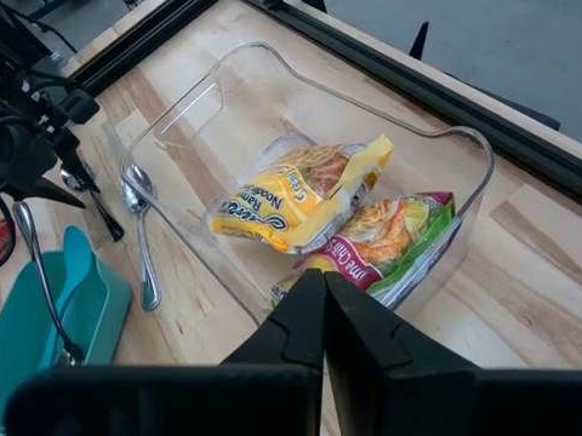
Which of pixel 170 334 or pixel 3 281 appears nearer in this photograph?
pixel 170 334

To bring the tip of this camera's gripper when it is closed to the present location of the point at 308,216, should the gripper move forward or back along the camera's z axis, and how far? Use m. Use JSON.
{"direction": "forward", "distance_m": 0.155}

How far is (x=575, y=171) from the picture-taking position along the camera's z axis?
29.1 cm

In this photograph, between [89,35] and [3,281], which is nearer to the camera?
[3,281]

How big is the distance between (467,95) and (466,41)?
143.2cm

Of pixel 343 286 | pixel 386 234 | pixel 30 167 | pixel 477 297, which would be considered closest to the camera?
pixel 343 286

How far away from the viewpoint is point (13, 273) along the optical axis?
477 millimetres

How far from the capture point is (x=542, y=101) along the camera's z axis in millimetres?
1300

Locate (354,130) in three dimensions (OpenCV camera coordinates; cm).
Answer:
(6.4, -8.8, 39.8)

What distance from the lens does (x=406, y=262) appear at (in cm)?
20.9

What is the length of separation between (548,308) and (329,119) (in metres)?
0.26

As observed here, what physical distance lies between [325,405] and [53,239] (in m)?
0.39

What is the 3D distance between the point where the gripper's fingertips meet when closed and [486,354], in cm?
20.8

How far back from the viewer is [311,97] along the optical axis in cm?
44.5

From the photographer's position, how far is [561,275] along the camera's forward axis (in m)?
0.27

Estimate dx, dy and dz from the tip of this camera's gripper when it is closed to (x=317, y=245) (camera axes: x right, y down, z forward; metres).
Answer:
(0.008, -0.001, 0.153)

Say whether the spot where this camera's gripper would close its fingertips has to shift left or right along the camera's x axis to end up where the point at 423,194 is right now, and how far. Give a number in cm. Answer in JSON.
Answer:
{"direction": "right", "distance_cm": 6.8}

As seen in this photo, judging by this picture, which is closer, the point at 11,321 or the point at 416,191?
the point at 416,191

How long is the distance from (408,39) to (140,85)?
141.9 centimetres

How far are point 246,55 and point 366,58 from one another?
7.16 inches

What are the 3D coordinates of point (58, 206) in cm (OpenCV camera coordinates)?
(-30.6, -1.5, 51.4)

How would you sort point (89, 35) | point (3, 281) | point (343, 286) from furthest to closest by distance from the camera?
1. point (89, 35)
2. point (3, 281)
3. point (343, 286)

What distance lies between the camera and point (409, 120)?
0.38 metres

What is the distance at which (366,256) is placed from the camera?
0.23m

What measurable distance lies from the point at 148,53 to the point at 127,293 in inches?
16.66

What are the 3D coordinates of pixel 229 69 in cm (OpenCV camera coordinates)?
(-8.2, -20.0, 52.9)

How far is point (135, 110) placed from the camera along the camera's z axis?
56.0 centimetres
